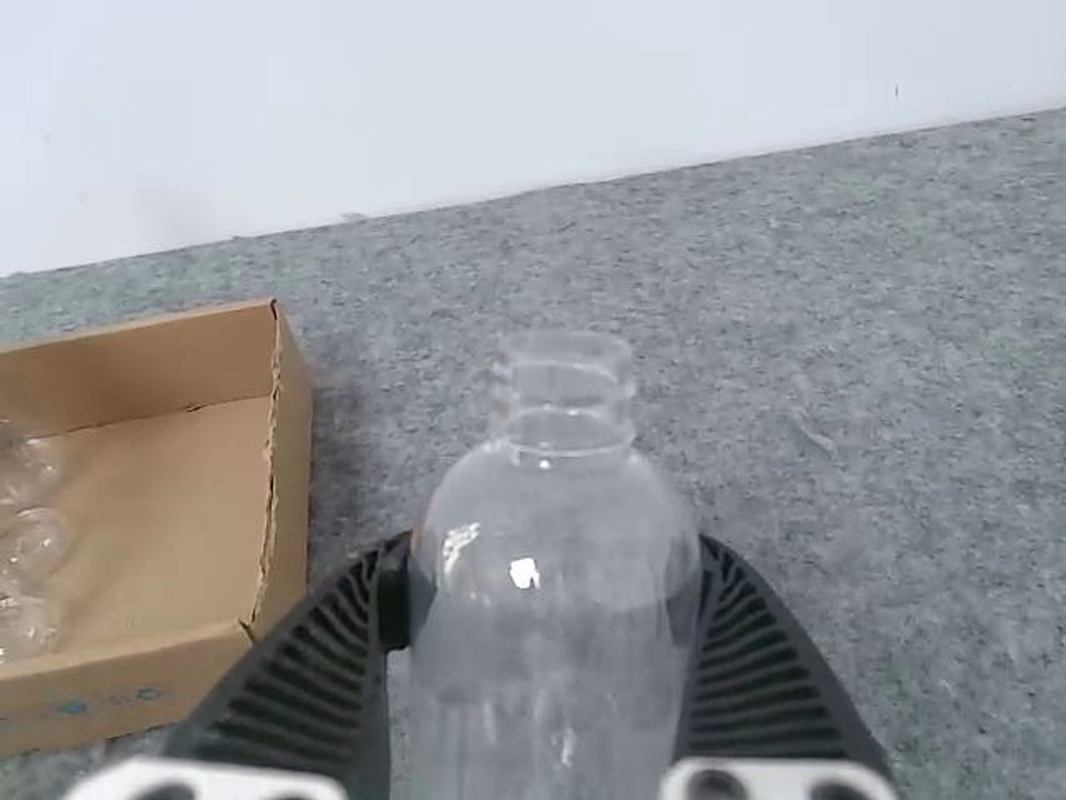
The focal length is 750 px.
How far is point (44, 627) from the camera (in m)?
0.278
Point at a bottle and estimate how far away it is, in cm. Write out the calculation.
Pixel: (553, 565)
Opposite edges: (408, 565), (697, 565)
Span in pixels = 697 - 408 = 289 px
Actual span ≈ 4.4 cm
Depth = focal length × actual span / span in pixels = 750 × 4.4 / 289 = 11.4 cm
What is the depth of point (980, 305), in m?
0.369
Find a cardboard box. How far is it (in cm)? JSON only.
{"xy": [175, 417], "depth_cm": 35.1}
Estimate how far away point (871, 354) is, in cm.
35.2
